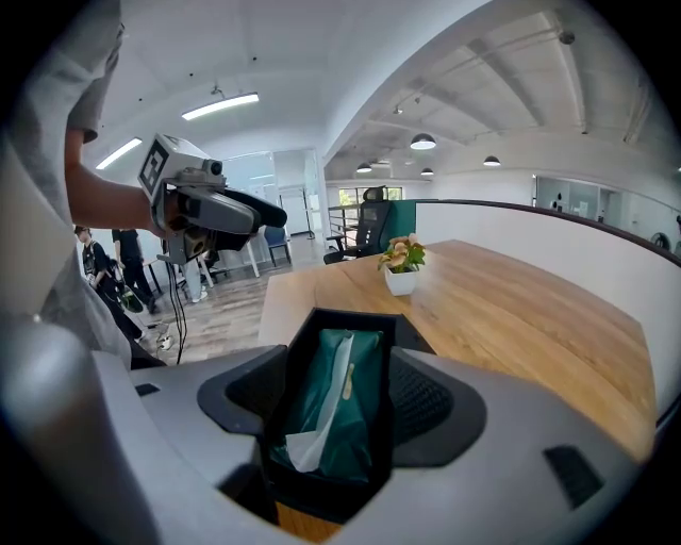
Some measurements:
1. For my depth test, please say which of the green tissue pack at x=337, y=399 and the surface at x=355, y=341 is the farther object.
The surface at x=355, y=341.
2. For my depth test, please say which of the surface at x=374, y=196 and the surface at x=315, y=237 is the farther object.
The surface at x=315, y=237.
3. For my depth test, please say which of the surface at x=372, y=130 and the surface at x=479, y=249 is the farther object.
The surface at x=372, y=130.
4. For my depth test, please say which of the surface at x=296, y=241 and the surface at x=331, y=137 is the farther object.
The surface at x=296, y=241.
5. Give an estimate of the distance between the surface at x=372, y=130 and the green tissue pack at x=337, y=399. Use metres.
6.21 meters.
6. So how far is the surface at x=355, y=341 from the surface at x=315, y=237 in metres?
5.08 meters.
